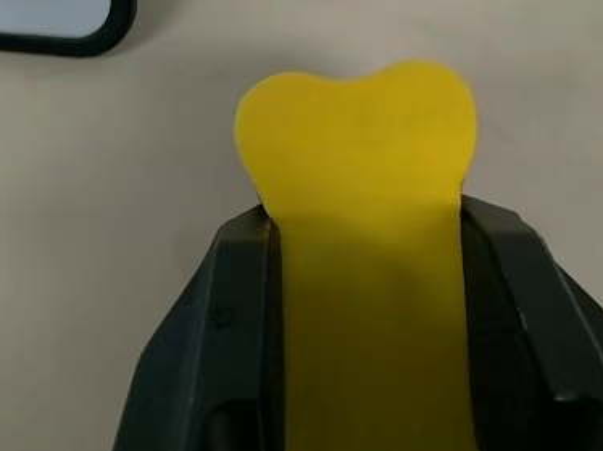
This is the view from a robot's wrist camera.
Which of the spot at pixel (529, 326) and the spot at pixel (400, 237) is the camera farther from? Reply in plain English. The spot at pixel (400, 237) is further away.
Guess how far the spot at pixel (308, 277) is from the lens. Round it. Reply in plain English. Looks like 3 in.
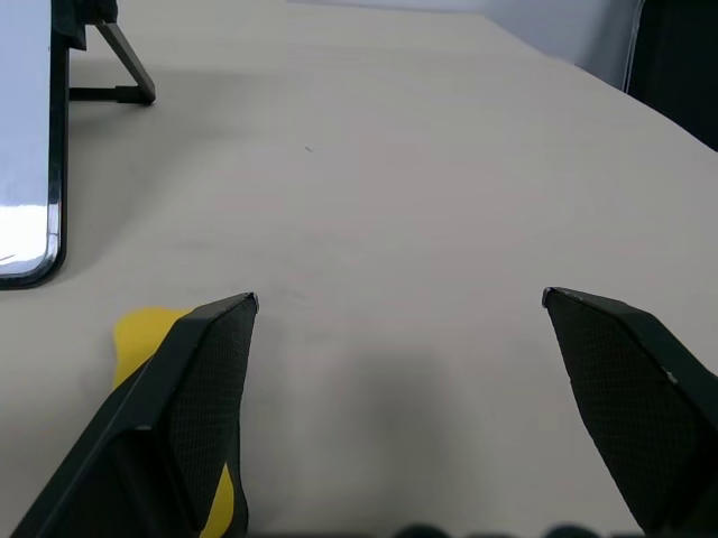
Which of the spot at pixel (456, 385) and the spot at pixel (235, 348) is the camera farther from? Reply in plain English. The spot at pixel (456, 385) is further away.
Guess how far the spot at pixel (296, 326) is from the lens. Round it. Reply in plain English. Looks like 6 in.
